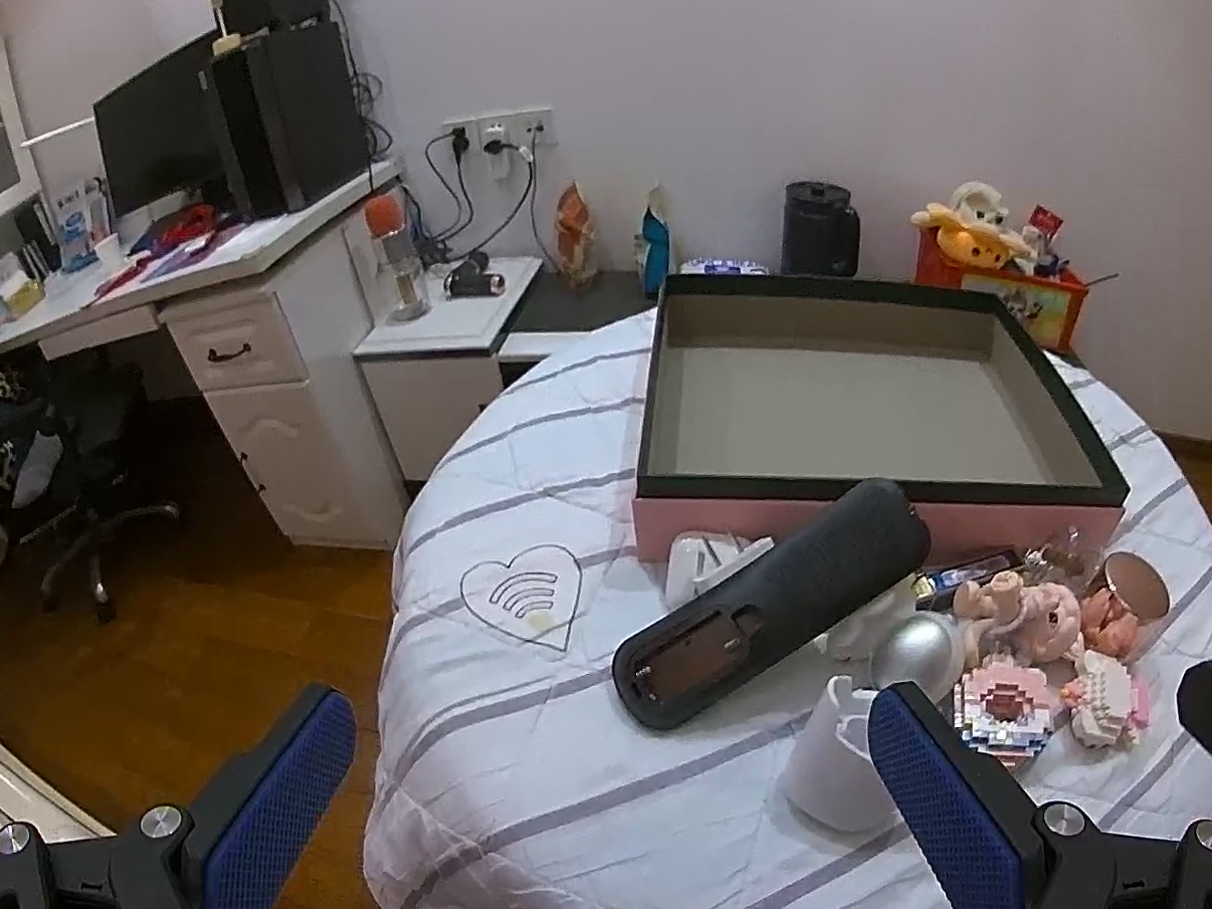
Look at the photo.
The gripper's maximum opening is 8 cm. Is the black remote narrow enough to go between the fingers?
yes

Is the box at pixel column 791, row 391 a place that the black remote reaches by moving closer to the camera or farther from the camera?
farther

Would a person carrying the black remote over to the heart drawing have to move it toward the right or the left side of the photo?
left

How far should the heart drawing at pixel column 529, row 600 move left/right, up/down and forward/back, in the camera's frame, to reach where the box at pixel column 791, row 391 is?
right: 17.0 cm, up: 13.0 cm, forward: 10.6 cm

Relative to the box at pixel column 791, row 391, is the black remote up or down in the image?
down

